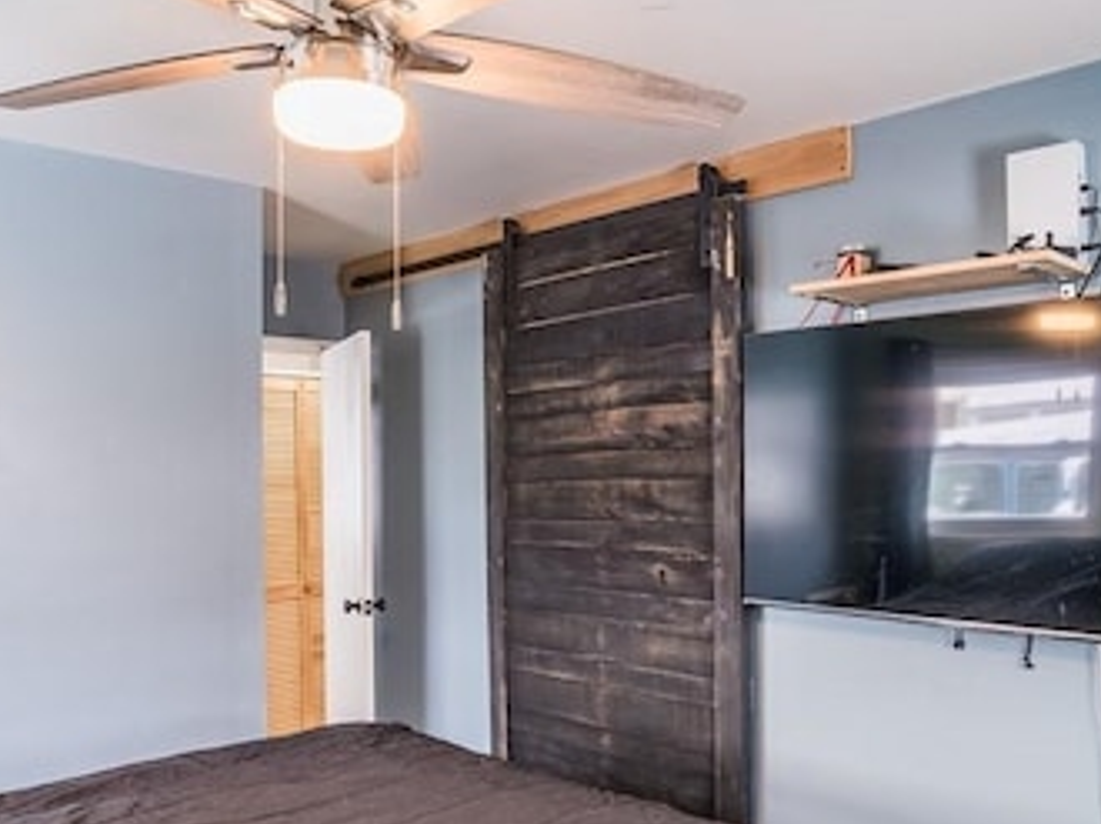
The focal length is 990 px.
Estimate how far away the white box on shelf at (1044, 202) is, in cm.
231.8
